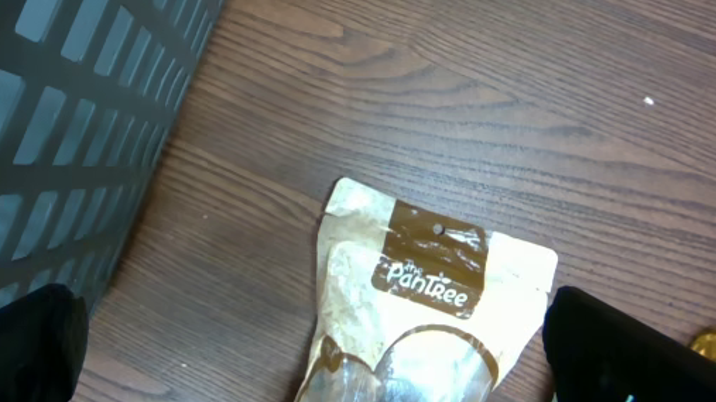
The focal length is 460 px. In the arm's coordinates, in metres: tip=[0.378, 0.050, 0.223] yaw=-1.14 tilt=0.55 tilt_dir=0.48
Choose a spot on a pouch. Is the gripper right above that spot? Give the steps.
Pouch: pixel (431, 277)
Going straight down, the gripper lands at: (308, 230)
Gap right in the picture ≈ 0.081 m
Gap up in the picture ≈ -0.028 m
Picture right, in the arm's axes = (cos(yaw), sin(yaw)) = (cos(-1.14), sin(-1.14)) = (0.418, -0.909)
Picture up, in the arm's axes = (-sin(yaw), cos(yaw)) = (0.909, 0.418)
Move = gap right × picture right + gap up × picture up = 0.081 × (0.418, -0.909) + (-0.028) × (0.909, 0.418) = (0.008, -0.085) m
New position = tip + move = (0.378, 0.050) + (0.008, -0.085) = (0.386, -0.035) m
Distance to move = √(0.008² + (-0.085)²) = 0.085 m
Lined up (within 0.02 m)? 0.085 ≥ 0.02, so no
